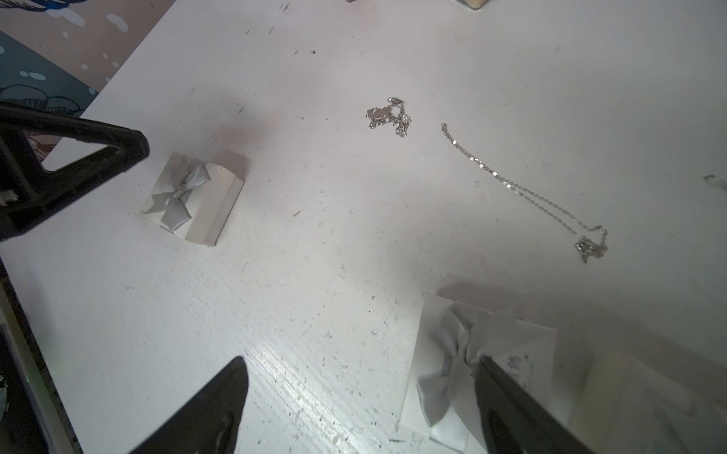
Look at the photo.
> Please report the left/right offset of the bowed box at pixel (220, 188) from the gripper. Answer in mm. Leave out the unit. Count right as positive.
-149
> how far till the fingertips are even with the bowed box at pixel (220, 188)
Answer in mm. Leave out the unit.
189
